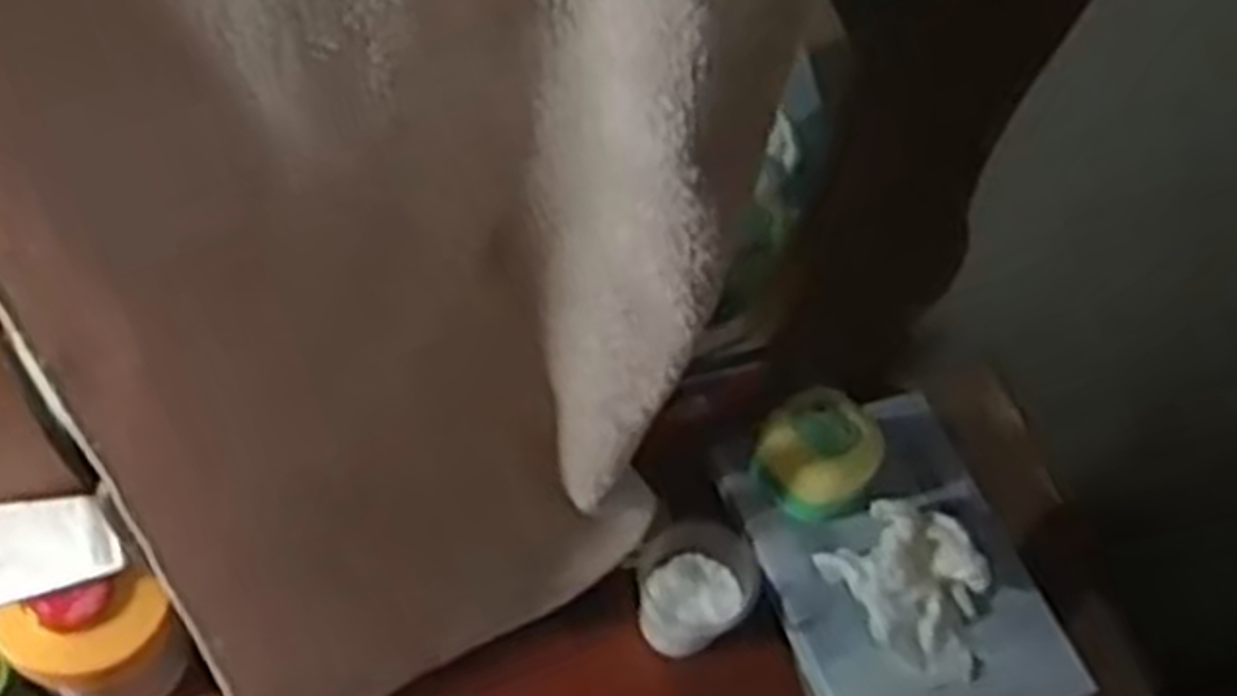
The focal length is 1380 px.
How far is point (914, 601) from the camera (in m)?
0.736
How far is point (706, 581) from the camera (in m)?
0.749
